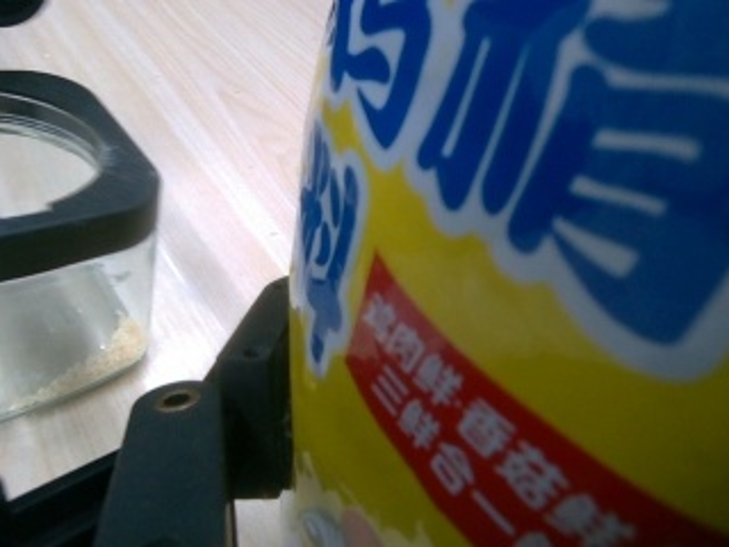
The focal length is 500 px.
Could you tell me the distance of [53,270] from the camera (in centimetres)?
13.5

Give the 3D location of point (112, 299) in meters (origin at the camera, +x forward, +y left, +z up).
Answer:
(0.160, 0.079, -0.008)

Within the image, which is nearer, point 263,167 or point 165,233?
point 165,233

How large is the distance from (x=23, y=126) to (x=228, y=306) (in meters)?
0.104

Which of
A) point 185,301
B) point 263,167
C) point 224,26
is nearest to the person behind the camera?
point 185,301

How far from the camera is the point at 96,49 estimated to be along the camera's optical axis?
0.346 m

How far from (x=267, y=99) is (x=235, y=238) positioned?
157mm

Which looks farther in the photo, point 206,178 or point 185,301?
point 206,178

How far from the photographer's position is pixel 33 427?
0.168 m

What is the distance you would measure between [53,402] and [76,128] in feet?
0.303

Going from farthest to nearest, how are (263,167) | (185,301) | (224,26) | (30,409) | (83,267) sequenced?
(224,26), (263,167), (185,301), (30,409), (83,267)

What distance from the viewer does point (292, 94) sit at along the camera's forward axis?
39.0 cm

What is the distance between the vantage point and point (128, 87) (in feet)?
1.074

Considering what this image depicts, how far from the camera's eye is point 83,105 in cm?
16.1

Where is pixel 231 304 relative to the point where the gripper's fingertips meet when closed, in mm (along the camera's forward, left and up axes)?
(120, 76, -6)

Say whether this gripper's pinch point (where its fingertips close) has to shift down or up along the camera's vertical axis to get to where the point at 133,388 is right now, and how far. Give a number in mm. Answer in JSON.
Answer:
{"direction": "down", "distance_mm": 34}

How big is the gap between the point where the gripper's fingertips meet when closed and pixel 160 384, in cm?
12.7

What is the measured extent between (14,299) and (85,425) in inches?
2.16

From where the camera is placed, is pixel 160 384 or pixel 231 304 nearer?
pixel 160 384

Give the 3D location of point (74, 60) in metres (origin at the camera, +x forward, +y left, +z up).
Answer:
(0.328, 0.187, 0.138)

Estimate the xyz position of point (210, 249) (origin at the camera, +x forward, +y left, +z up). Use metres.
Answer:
(0.251, 0.076, 0.012)

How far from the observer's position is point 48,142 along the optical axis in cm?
15.7

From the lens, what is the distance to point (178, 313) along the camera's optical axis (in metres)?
0.218

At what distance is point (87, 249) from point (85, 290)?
0.023 metres

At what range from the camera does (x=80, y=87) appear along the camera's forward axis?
16.6 cm

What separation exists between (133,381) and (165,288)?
0.050m
